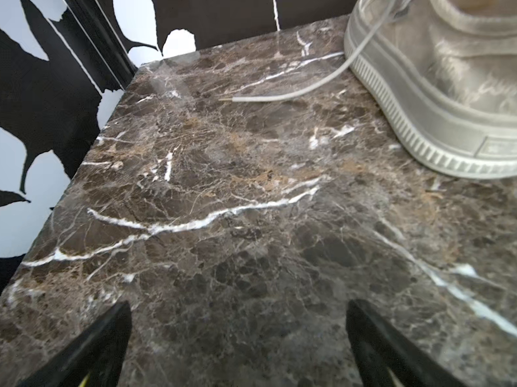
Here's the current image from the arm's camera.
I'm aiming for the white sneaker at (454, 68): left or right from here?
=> right
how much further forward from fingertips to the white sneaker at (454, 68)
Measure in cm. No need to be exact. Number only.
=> 8
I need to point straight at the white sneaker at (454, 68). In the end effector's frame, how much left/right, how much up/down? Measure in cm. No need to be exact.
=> 13 right; 9 up
